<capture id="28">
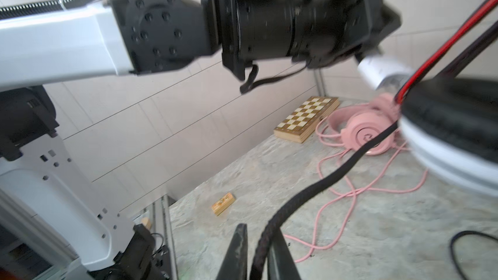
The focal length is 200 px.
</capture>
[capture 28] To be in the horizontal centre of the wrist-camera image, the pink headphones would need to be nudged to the left.
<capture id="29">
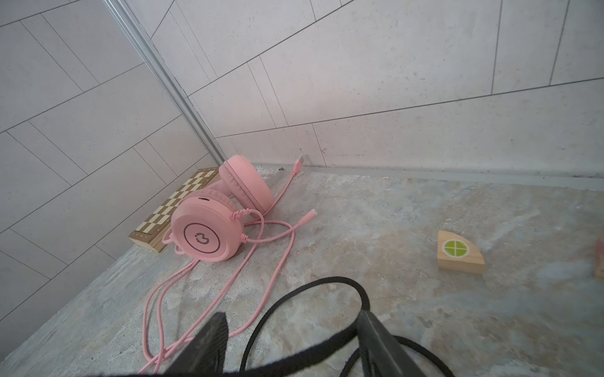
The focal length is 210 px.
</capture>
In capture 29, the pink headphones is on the left.
